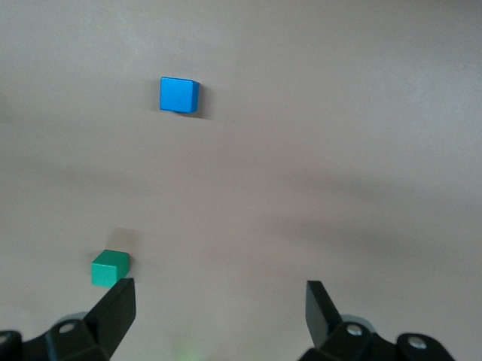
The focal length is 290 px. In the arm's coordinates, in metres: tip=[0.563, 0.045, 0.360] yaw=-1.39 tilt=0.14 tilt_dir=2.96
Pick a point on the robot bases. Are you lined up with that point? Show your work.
Robot bases: pixel (113, 316)
Spot straight below the gripper: (244, 165)
Gap right in the picture ≈ -0.044 m
Gap up in the picture ≈ 0.012 m (as if seen from straight overhead; perspective puts the point's pixel below the landing spot)
Picture right, in the arm's axes = (cos(yaw), sin(yaw)) = (cos(-1.39), sin(-1.39)) = (0.180, -0.984)
Picture up, in the arm's axes = (-sin(yaw), cos(yaw)) = (0.984, 0.180)
Move = gap right * picture right + gap up * picture up = -0.044 * (0.180, -0.984) + 0.012 * (0.984, 0.180) = (0.004, 0.045) m
New position = tip + move = (0.563, 0.045) + (0.004, 0.045) = (0.567, 0.090) m
Length of the move = sqrt(0.004^2 + 0.045^2) = 0.045 m
Lined up (within 0.02 m)? 0.045 >= 0.02, so no
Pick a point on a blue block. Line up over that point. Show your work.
Blue block: pixel (178, 95)
Spot straight below the gripper: (244, 165)
Gap right in the picture ≈ -0.096 m
Gap up in the picture ≈ 0.118 m
Picture right, in the arm's axes = (cos(yaw), sin(yaw)) = (cos(-1.39), sin(-1.39)) = (0.180, -0.984)
Picture up, in the arm's axes = (-sin(yaw), cos(yaw)) = (0.984, 0.180)
Move = gap right * picture right + gap up * picture up = -0.096 * (0.180, -0.984) + 0.118 * (0.984, 0.180) = (0.099, 0.116) m
New position = tip + move = (0.563, 0.045) + (0.099, 0.116) = (0.662, 0.161) m
Length of the move = sqrt(0.099^2 + 0.116^2) = 0.153 m
Lined up before moving (within 0.02 m)? 0.153 >= 0.02, so no
